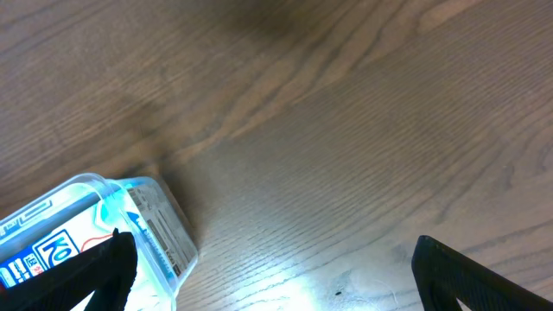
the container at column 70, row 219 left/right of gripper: left
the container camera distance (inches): 11
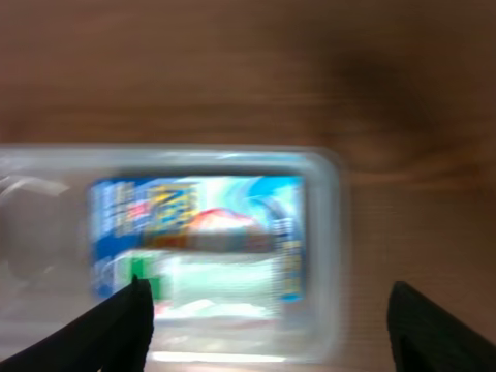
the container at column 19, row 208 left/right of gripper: left
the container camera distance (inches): 12
